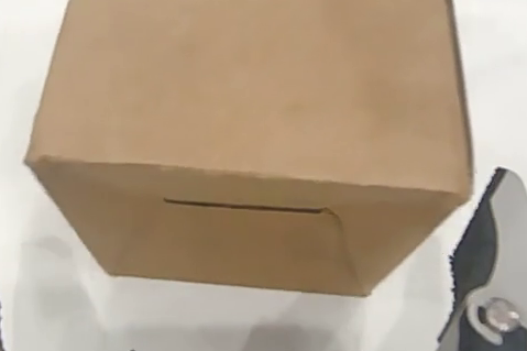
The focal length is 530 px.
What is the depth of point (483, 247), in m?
0.098
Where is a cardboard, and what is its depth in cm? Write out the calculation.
Location: (251, 108)
Edges: (52, 59), (460, 77)
Span in pixels = sqrt((460 - 52)^2 + (77 - 59)^2) = 408 px
Actual span: about 8.0 cm
Distance from the camera = focal length * actual span / span in pixels = 530 * 8.0 / 408 = 10.4 cm
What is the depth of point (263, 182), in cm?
9.4
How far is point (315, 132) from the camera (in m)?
0.096
